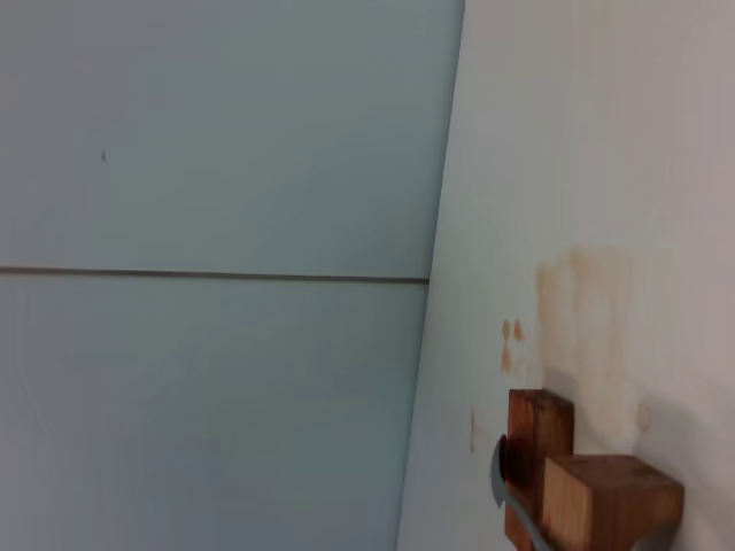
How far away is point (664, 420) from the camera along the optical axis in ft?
0.714

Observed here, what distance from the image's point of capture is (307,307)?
501 mm

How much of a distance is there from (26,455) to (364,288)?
0.874 ft

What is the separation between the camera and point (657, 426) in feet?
0.726

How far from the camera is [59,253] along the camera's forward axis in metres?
0.457

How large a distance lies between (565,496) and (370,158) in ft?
1.001

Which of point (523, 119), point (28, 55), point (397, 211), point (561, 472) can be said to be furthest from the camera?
point (397, 211)

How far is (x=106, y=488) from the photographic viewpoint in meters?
0.514

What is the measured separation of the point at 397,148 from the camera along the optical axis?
1.562ft

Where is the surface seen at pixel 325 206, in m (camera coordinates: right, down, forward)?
(-0.034, -0.049, 0.479)

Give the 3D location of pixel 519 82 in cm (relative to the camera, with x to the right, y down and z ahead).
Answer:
(7.1, -9.6, 34.5)

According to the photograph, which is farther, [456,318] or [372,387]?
[372,387]

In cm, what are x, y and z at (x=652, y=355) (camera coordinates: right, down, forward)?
(8.9, 2.5, 22.5)

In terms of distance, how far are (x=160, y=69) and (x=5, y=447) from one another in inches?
11.22

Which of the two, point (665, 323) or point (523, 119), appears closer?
point (665, 323)

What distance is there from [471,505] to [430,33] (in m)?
0.296

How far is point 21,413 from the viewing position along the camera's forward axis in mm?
488

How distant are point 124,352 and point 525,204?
30.4 cm

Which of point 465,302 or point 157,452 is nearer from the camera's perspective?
point 465,302

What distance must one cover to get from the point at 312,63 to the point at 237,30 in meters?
0.050

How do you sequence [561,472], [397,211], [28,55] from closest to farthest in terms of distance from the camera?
1. [561,472]
2. [28,55]
3. [397,211]

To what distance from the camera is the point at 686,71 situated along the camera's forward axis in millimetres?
213

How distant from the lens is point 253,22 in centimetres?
43.5
